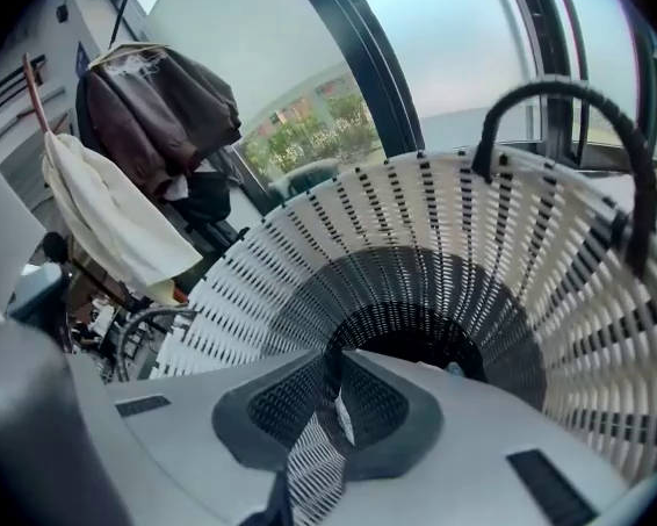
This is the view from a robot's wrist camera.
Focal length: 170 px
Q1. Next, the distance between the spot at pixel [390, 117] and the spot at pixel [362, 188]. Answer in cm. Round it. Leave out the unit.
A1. 64

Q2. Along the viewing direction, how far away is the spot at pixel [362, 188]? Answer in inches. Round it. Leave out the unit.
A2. 8

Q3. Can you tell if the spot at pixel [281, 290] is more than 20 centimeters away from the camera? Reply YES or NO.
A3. YES

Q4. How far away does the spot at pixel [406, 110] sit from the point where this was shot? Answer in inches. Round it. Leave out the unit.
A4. 21

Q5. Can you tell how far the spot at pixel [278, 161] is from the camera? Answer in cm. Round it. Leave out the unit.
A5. 97

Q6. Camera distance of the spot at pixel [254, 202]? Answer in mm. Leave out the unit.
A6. 1109

